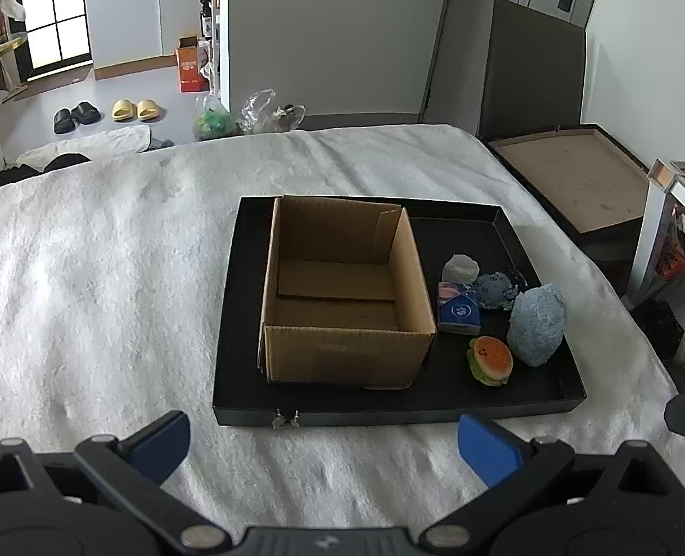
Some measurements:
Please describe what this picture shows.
A black tray holding a cardboard box, a toy burger and several other small items rests on a white fuzzy cover in a room, with black gripper parts visible along the bottom edge.
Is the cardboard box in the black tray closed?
No, its top is open.
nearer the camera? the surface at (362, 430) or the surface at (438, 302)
The nearer one is the surface at (362, 430).
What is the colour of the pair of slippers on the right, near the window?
The slippers on the right are yellow.
